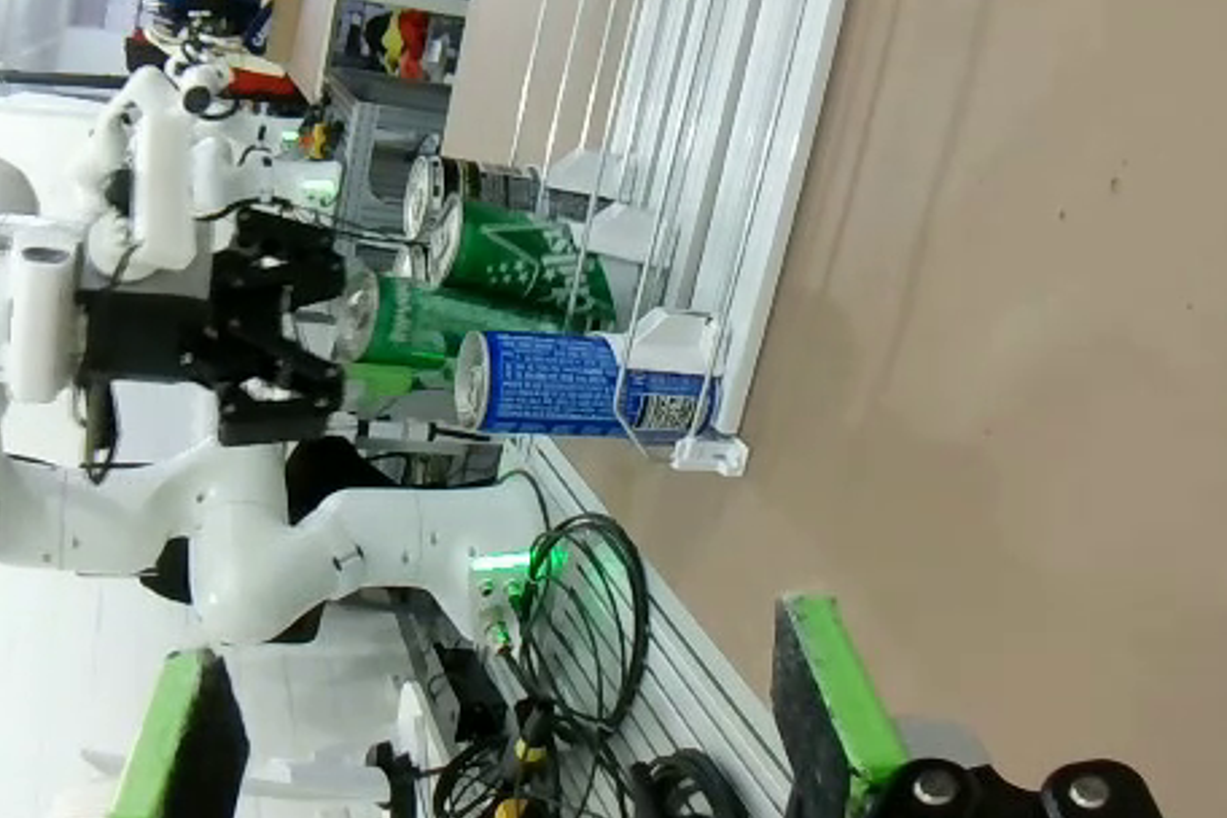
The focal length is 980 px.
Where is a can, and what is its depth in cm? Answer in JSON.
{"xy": [391, 318], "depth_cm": 50.4}
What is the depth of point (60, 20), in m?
5.70
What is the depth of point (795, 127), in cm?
48.0
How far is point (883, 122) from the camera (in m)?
0.42
